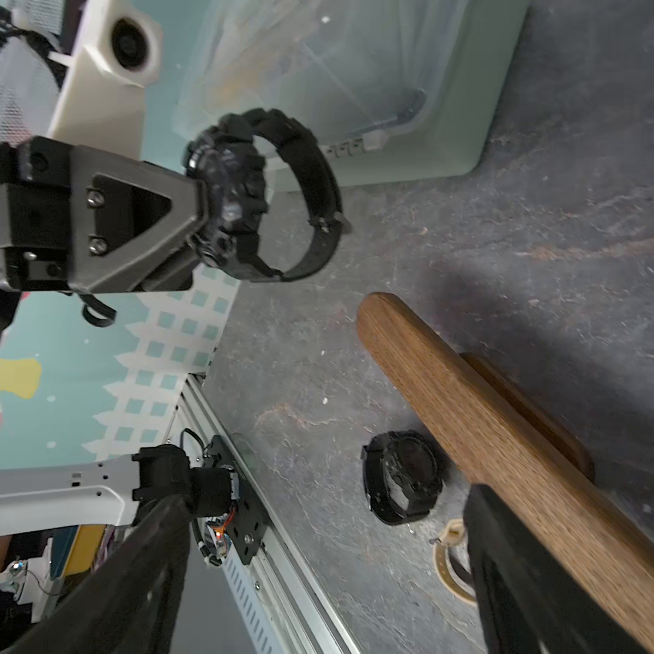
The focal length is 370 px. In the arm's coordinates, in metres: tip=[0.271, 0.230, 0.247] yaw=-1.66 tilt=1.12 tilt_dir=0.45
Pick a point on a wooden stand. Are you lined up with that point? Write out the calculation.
Wooden stand: at (513, 442)
Where the gripper would land if lowered straight down: (538, 511)
Gap right in the image ≈ -0.005 m
Gap up in the image ≈ 0.034 m
Image right, in the arm's axes = (cos(yaw), sin(yaw)) = (cos(-1.66), sin(-1.66)) = (-0.089, -0.996)
Image up, in the arm's axes = (-sin(yaw), cos(yaw)) = (0.996, -0.089)
Move = gap right × image right + gap up × image up = -0.005 × (-0.089, -0.996) + 0.034 × (0.996, -0.089) = (0.034, 0.002) m
Goal = tip + move = (0.271, 0.230) + (0.034, 0.002) = (0.305, 0.232) m
Length of the move = √(0.034² + 0.002²) = 0.034 m
Lined up (within 0.02 m)? 0.034 ≥ 0.02, so no
